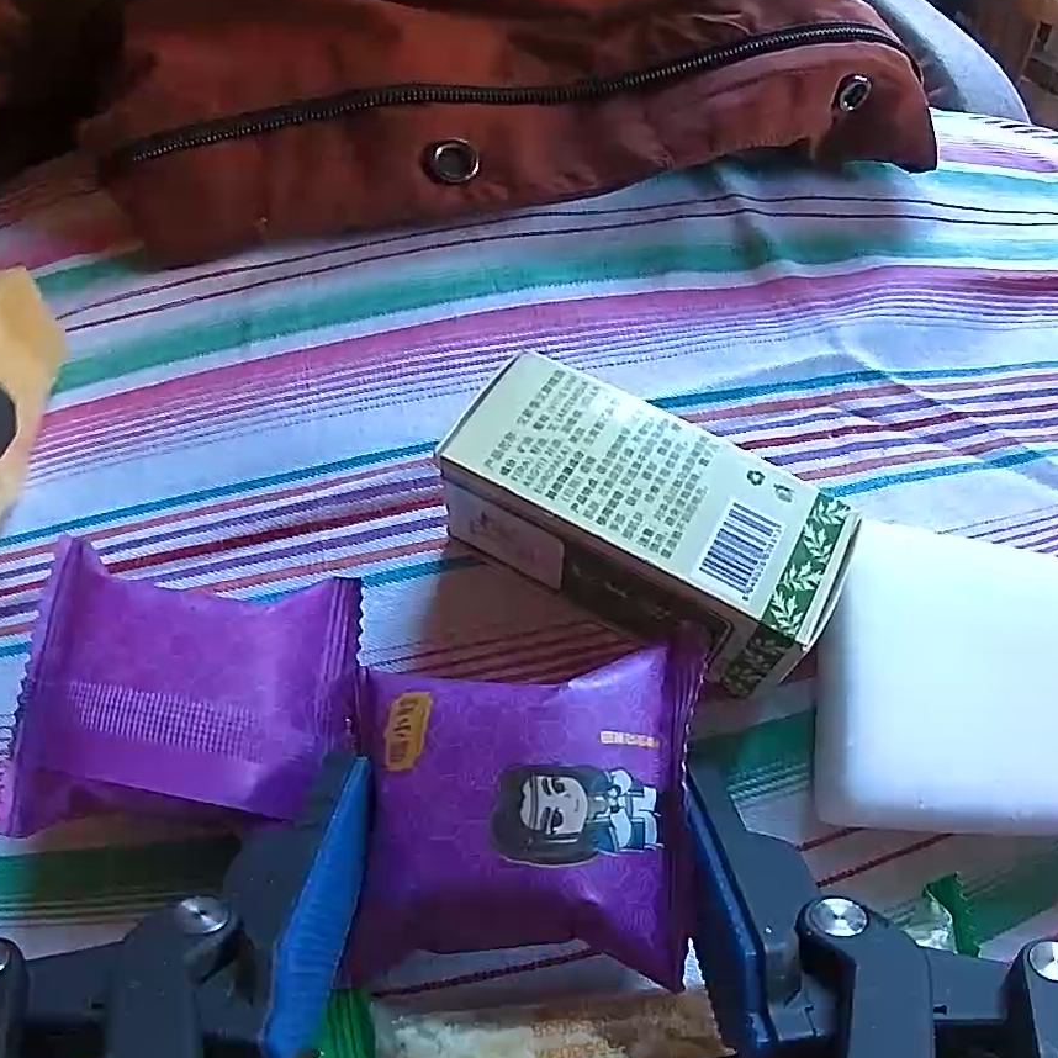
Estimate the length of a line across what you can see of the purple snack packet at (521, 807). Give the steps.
Actual size ≈ 4.4 cm
Edge pixels: (376, 798), (682, 817)
Apparent size = √((682 − 376)² + (817 − 798)²) = 307 px
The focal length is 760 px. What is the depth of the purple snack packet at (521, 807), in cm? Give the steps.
Depth = focal length × actual size / apparent size = 760 × 4.4 / 307 = 10.9 cm
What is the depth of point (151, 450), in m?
0.165
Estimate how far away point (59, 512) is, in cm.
15.7
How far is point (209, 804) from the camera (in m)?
0.108
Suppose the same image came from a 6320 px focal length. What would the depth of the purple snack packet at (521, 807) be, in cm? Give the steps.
Depth = focal length × actual size / apparent size = 6320 × 4.4 / 307 = 90.6 cm
